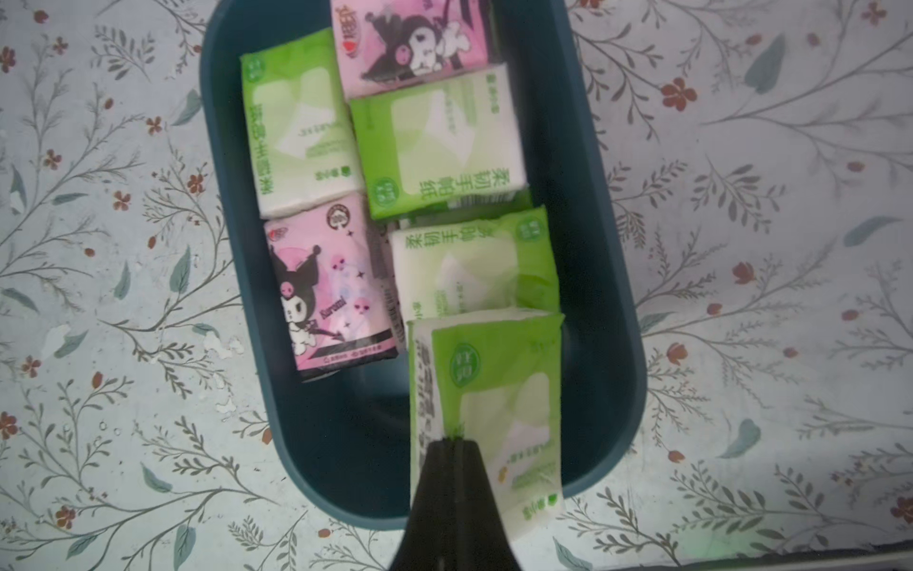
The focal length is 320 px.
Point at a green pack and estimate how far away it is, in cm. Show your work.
Position in the image: (480, 264)
Opposite edges: (396, 284), (553, 258)
Size in pixels = √((553 − 396)² + (284 − 258)²) = 159 px
Physical size ≈ 6.8 cm
Depth = focal length × physical size ÷ size in pixels = 320 × 6.8 ÷ 159 = 13.7 cm
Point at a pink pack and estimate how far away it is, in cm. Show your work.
Position in the image: (404, 42)
Opposite edges: (337, 50), (490, 32)
Size in pixels = √((490 − 337)² + (50 − 32)²) = 154 px
Physical size ≈ 7.0 cm
Depth = focal length × physical size ÷ size in pixels = 320 × 7.0 ÷ 154 = 14.5 cm
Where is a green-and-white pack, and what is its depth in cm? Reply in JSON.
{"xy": [480, 371], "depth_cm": 9.2}
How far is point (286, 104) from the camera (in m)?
0.148
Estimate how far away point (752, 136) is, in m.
0.183
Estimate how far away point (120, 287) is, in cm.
22.3
